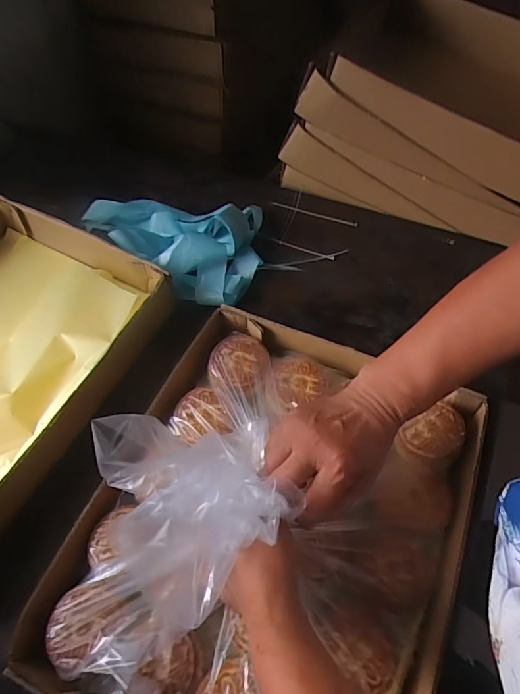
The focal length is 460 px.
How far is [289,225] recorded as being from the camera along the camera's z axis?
2.480 ft

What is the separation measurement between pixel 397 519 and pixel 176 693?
0.810ft

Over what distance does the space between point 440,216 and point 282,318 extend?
31.6 cm

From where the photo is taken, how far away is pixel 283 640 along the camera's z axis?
292 mm

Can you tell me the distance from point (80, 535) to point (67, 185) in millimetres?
641

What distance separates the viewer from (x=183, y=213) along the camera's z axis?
2.440 ft

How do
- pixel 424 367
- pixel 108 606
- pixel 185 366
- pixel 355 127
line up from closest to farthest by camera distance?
pixel 424 367
pixel 108 606
pixel 185 366
pixel 355 127

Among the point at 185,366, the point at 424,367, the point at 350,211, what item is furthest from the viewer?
the point at 350,211

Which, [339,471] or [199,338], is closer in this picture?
[339,471]

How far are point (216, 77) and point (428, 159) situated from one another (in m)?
0.670

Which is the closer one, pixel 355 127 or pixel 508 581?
pixel 508 581

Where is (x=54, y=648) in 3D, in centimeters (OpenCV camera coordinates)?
(-18.2, 26.8, 40.6)

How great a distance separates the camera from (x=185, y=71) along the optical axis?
41.63 inches

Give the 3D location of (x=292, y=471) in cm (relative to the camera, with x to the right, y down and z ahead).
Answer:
(2.6, 9.8, 36.0)

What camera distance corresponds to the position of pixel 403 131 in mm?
668

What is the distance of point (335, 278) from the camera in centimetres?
69.6

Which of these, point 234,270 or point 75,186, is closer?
point 234,270

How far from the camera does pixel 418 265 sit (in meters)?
0.700

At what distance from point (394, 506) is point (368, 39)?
29.23 inches

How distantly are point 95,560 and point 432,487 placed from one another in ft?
1.121

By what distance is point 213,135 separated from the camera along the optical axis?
1.208 meters

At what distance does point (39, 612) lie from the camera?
0.422m

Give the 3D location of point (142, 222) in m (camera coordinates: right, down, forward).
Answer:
(-0.200, -0.212, 0.778)
